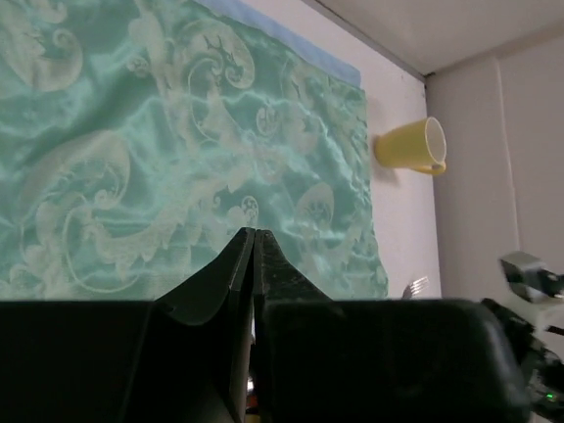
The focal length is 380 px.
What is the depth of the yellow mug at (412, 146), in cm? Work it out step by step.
True span ≈ 12.2 cm
Endpoints: (374, 146), (446, 146)
Apparent span = 446 - 374 = 72 px
Depth = focal length × true span / apparent span = 380 × 12.2 / 72 = 64.4 cm
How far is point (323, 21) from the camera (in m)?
0.636
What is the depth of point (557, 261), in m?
0.737
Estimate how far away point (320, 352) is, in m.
0.031
